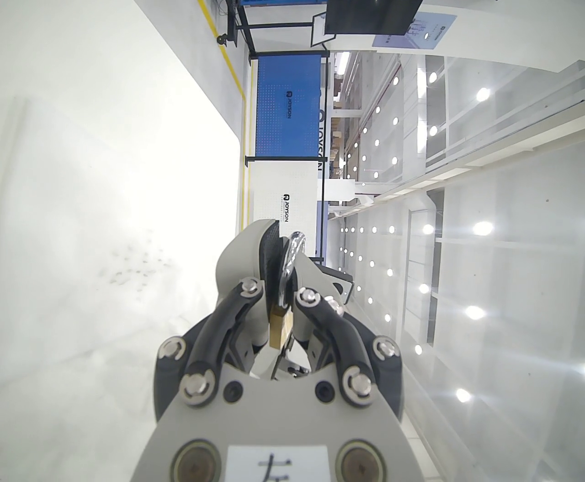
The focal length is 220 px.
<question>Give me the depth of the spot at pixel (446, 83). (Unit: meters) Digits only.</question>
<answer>4.653</answer>
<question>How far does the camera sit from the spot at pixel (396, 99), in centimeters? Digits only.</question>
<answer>600.3</answer>
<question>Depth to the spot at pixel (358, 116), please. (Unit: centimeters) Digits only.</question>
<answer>720.8</answer>
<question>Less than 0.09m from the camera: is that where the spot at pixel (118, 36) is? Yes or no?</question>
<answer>no</answer>
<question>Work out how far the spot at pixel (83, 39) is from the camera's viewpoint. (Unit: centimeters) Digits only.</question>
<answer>16.5</answer>
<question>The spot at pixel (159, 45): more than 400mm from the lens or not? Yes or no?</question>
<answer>no</answer>
